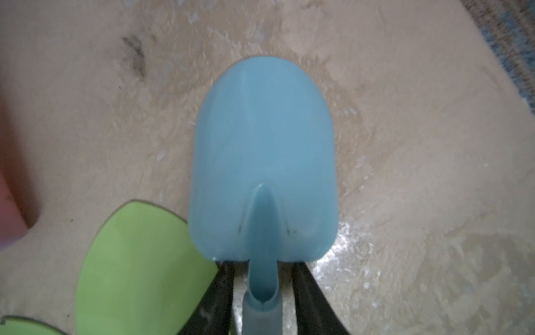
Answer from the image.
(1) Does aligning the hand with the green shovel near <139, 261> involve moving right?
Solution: No
